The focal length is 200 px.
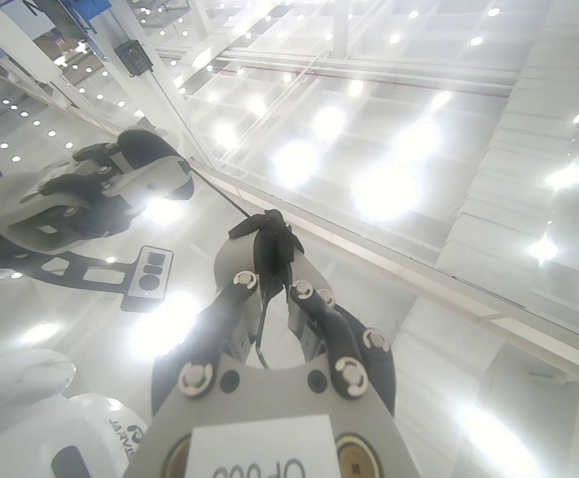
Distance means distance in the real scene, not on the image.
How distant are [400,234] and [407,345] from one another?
232.2cm

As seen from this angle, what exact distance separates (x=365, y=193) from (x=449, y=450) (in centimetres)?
493.1

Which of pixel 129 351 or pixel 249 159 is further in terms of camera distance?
pixel 249 159

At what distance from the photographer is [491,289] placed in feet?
12.634

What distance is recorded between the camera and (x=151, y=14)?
4.160 metres

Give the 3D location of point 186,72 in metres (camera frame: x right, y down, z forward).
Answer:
(-2.557, -4.560, 5.585)

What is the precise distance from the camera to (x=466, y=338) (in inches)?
163.01

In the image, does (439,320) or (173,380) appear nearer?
(173,380)

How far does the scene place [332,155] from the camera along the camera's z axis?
4.975 meters

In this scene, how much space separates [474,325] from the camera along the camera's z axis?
13.897ft

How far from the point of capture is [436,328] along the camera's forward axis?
4243mm

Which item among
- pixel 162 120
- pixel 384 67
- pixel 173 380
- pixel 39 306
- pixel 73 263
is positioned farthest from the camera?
pixel 162 120

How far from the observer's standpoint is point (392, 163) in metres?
4.571

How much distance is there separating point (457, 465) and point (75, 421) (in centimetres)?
570.9

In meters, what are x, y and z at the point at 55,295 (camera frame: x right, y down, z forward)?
(-4.498, 1.175, 4.065)

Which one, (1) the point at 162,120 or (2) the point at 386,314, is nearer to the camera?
(2) the point at 386,314

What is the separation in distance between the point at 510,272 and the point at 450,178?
2.085 m

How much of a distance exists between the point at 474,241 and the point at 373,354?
18.446 ft

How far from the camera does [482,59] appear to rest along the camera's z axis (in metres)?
4.083

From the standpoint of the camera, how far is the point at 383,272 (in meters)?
4.692

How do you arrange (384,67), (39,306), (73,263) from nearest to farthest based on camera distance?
(73,263) < (39,306) < (384,67)

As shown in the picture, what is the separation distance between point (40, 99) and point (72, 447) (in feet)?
31.227

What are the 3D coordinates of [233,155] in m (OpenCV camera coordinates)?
(-1.304, -2.358, 5.798)
